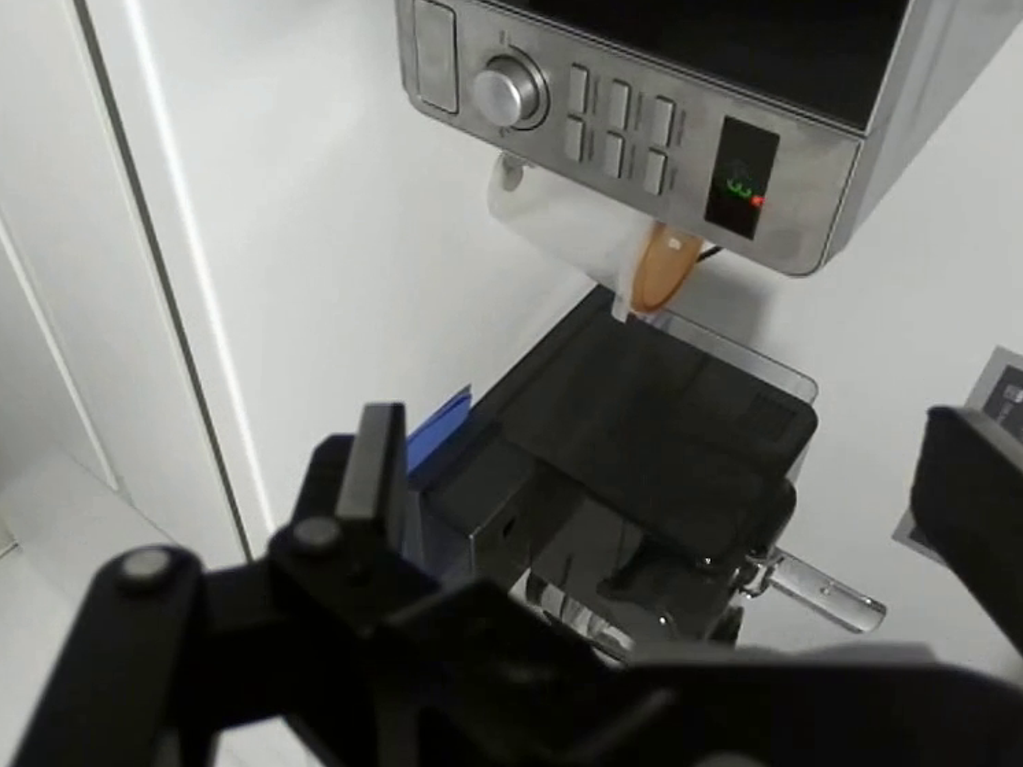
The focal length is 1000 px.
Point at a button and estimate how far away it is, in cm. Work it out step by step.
Position in the image: (434, 17)
Endpoints: (433, 2), (438, 108)
Span in the image = sqrt((438 - 433)^2 + (108 - 2)^2) = 106 px
Actual span ≈ 5.5 cm
Depth = focal length * actual span / span in the image = 1000 * 5.5 / 106 = 51.9 cm
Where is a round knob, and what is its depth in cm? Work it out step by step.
Position in the image: (506, 85)
Endpoints: (484, 69), (532, 117)
Span in the image = sqrt((532 - 484)^2 + (117 - 69)^2) = 68 px
Actual span ≈ 3.1 cm
Depth = focal length * actual span / span in the image = 1000 * 3.1 / 68 = 45.6 cm
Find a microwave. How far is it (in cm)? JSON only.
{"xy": [713, 3], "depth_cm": 38.0}
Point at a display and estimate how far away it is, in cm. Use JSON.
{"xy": [750, 144], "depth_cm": 40.3}
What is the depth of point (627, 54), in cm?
41.6
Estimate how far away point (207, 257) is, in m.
0.514
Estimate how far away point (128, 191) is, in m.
0.512
